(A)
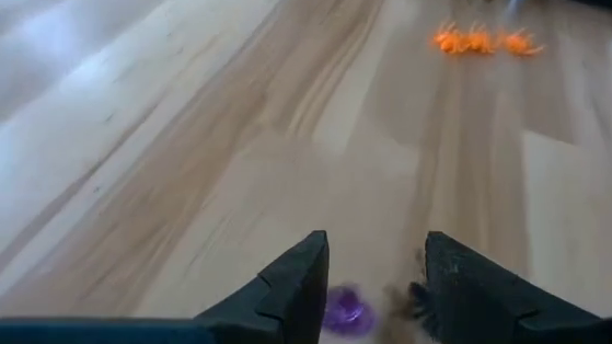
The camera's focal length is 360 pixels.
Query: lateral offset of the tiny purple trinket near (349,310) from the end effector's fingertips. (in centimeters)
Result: left by 1.0
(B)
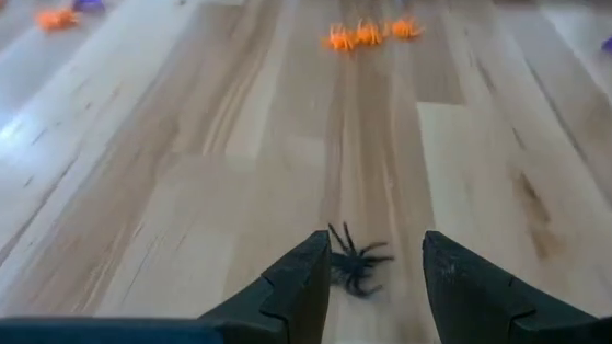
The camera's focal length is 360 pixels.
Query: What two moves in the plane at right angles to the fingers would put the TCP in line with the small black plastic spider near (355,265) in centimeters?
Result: left by 0.7 and down by 2.4
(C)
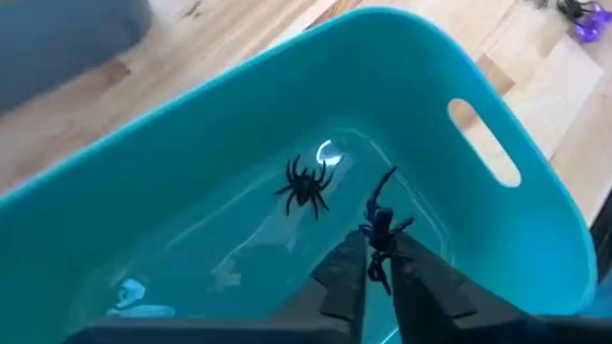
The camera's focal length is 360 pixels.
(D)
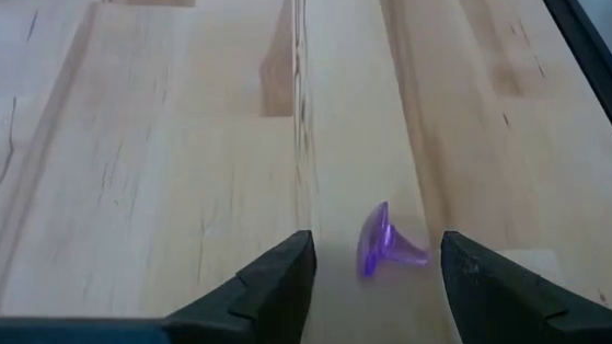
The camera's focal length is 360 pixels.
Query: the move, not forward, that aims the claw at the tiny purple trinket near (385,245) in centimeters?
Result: right by 0.2 and up by 0.0
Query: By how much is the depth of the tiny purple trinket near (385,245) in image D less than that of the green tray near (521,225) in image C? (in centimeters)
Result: 4.9
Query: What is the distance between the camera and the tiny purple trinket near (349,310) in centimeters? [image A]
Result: 12.1
